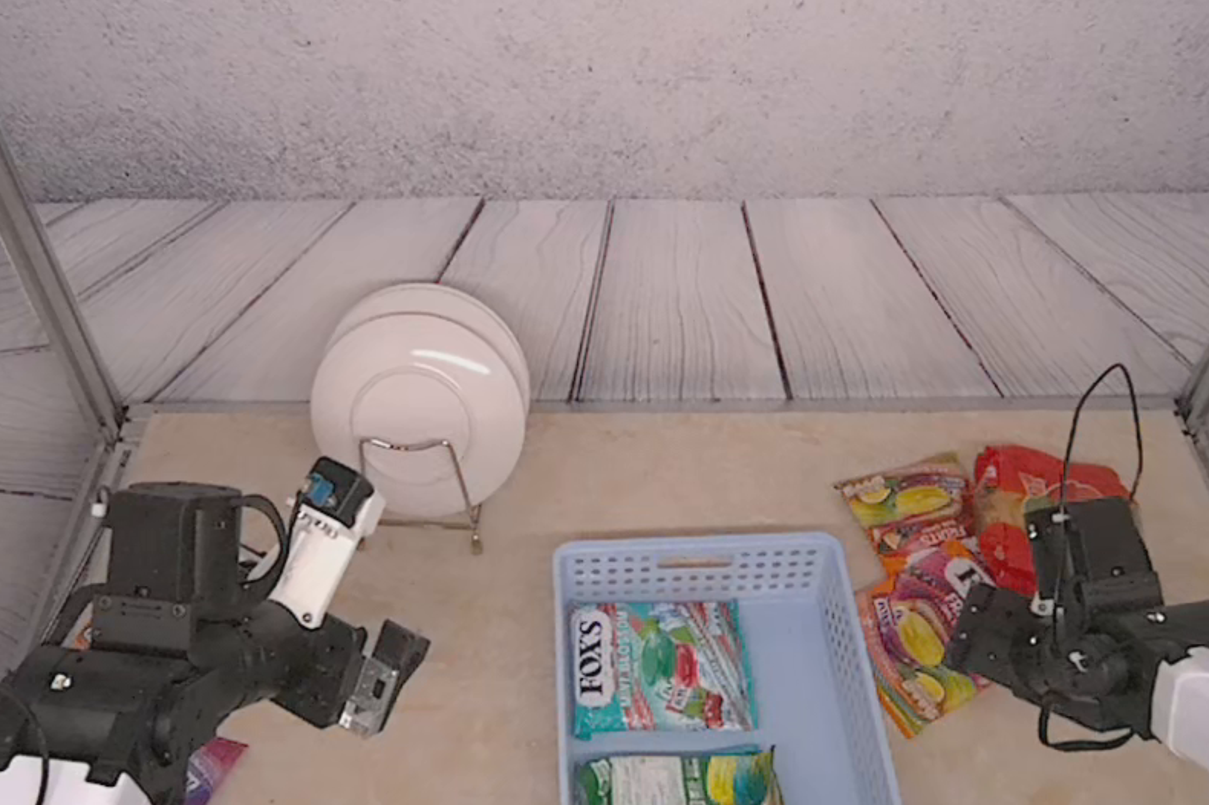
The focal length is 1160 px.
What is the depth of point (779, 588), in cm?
106.2
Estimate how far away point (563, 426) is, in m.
1.23
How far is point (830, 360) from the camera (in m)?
1.23
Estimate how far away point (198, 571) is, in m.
0.57
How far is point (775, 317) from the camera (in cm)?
117.7
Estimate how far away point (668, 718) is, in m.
0.97
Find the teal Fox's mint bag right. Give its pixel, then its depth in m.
(661, 663), 1.003 m
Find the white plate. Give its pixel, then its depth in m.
(423, 387), 1.029 m
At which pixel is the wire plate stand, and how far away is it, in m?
(473, 521), 1.106 m
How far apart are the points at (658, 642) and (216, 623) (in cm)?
48.0
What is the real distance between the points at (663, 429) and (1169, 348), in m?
0.54
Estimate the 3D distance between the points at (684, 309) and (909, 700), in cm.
44.1
